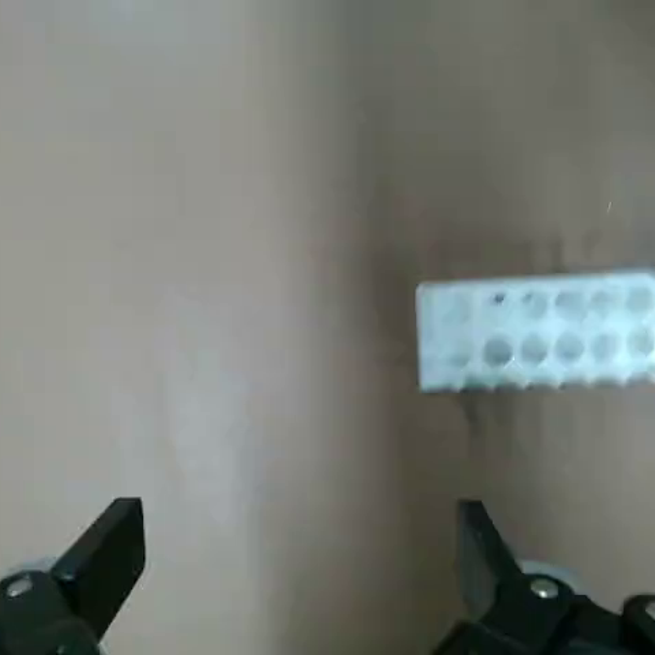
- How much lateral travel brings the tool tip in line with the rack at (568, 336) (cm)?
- Right 19 cm
